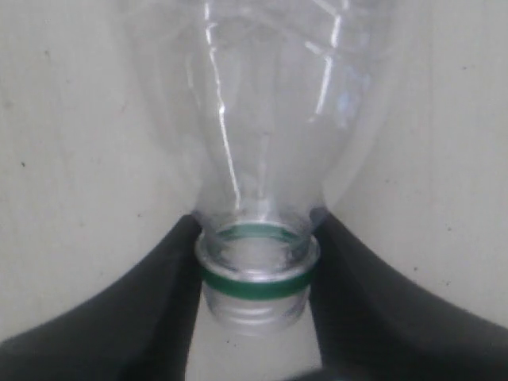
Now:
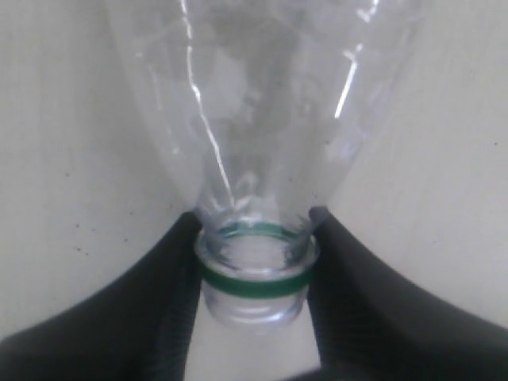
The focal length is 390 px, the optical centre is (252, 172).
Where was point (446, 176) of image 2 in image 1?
out of view
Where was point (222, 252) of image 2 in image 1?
moved
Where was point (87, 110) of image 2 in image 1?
hidden
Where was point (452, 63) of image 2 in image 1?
out of view
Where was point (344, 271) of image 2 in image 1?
on the gripper
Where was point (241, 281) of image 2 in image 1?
on the gripper
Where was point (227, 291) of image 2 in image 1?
on the gripper
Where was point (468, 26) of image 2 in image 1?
out of view
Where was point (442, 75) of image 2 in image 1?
out of view
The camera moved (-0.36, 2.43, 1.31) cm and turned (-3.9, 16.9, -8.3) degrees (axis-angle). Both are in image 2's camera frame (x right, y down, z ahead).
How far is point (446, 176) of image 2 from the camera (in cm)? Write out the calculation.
Same point in image 1: out of view, so can't triangulate
Depth by eye: about 13.5 cm
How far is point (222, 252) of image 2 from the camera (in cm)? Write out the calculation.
Same point in image 1: it moved, so can't triangulate
Depth by eye: about 10.0 cm
